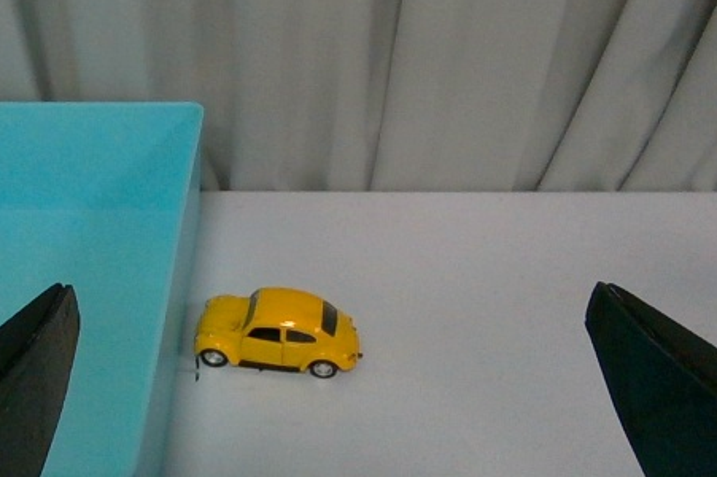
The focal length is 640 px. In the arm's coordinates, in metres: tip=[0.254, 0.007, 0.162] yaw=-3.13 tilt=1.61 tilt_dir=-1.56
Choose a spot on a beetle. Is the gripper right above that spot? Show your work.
Beetle: pixel (280, 333)
Going straight down, the gripper lands: below the image
Gap right in the image ≈ 0.005 m
Gap up in the image ≈ 0.213 m
Image right, in the arm's axes = (cos(yaw), sin(yaw)) = (cos(-3.13), sin(-3.13)) = (-1.000, -0.012)
Image up, in the arm's axes = (-sin(yaw), cos(yaw)) = (0.012, -1.000)
Move = gap right * image right + gap up * image up = 0.005 * (-1.000, -0.012) + 0.213 * (0.012, -1.000) = (-0.002, -0.213) m
Target = tip + move = (0.254, 0.007) + (-0.002, -0.213) = (0.252, -0.206) m
Length of the move = sqrt((-0.002)^2 + (-0.213)^2) = 0.213 m
Lined up (within 0.02 m)? 0.213 >= 0.02, so no
